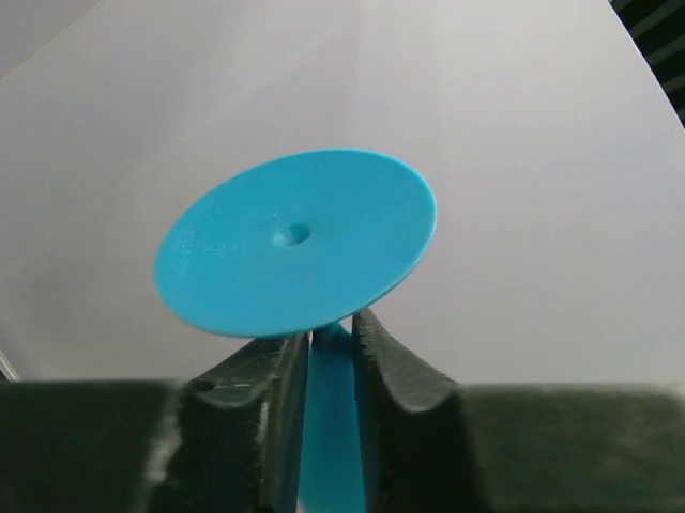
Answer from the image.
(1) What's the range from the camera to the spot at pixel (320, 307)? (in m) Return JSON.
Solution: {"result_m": 0.096}
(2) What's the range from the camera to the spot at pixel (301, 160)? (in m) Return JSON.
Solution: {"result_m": 0.139}
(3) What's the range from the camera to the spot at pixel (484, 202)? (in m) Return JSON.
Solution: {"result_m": 0.542}
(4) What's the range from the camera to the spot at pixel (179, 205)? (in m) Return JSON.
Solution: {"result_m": 0.589}
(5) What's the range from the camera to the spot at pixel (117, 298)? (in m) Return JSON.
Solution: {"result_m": 0.611}
